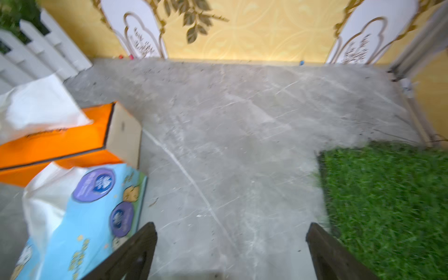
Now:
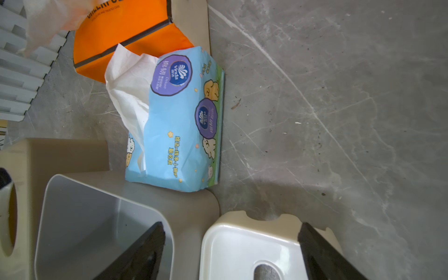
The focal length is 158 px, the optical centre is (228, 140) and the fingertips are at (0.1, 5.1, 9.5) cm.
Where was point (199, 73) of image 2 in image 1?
[120, 183]
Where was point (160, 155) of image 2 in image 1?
[62, 261]
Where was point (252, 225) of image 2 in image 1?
out of view
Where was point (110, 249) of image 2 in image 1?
out of view
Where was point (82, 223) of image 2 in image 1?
out of view
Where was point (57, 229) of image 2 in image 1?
out of view
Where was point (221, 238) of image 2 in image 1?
out of view
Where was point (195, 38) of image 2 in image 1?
[125, 155]
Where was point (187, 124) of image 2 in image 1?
[100, 227]
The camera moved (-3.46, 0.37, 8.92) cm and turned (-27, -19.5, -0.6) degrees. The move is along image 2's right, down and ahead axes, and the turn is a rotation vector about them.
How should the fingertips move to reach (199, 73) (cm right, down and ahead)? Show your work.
Same point in image 1: (120, 183)
Lens distortion: small, but non-square pixels can throw off triangulation
Estimated depth ~ 16.0 cm
Right of the camera ~ -3.0 cm
Down from the camera ~ -6.3 cm
From the fingertips = (right, down, depth) - fingertips = (-3.0, -6.3, 16.0) - (0.1, 5.1, 9.5) = (-3.1, -11.4, 6.5) cm
Is that point where the fingertips would close? no
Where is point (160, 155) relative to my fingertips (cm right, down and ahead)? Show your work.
Same point in image 1: (62, 261)
Lens distortion: small
With the camera's turn undone = (62, 261) rotated by (27, 19.5, 0.6) degrees = (164, 155)
Disparity in x = 164 - 160 = 4 px, too small to triangulate
Estimated depth ~ 16.0 cm
Right of the camera = (x - centre x) * depth / focal length = (160 - 228) * 16.0 / 158 = -6.9 cm
Down from the camera = (y - centre y) * depth / focal length = (155 - 140) * 16.0 / 158 = 1.5 cm
From the fingertips = (right, down, depth) - fingertips = (-6.9, 1.5, 16.0) - (0.1, 5.1, 9.5) = (-7.0, -3.6, 6.5) cm
Is that point where the fingertips would close? no
